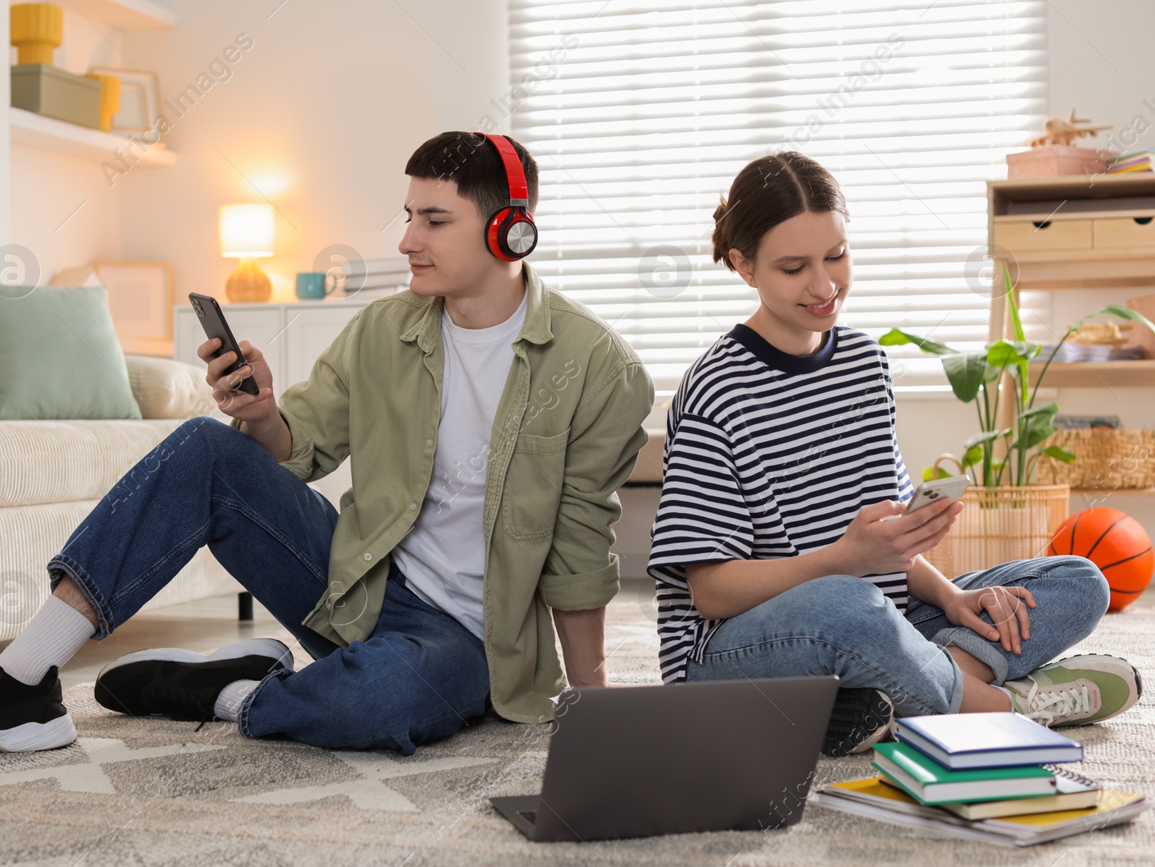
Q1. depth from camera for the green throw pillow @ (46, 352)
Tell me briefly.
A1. The green throw pillow @ (46, 352) sits about 352 cm away.

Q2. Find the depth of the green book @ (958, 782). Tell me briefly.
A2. It's 195 cm away.

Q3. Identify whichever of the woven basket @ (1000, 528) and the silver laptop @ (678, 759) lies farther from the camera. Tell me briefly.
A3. It would be the woven basket.

